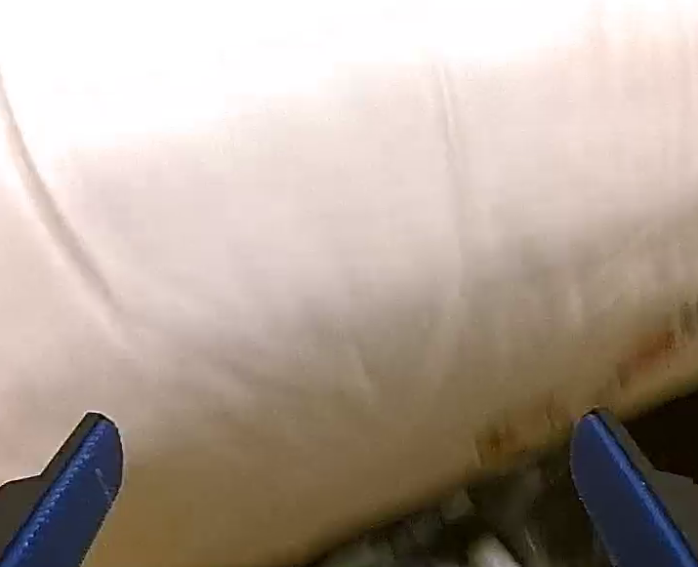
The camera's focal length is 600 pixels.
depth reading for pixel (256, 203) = 126 millimeters
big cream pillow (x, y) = (253, 95)
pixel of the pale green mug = not in view
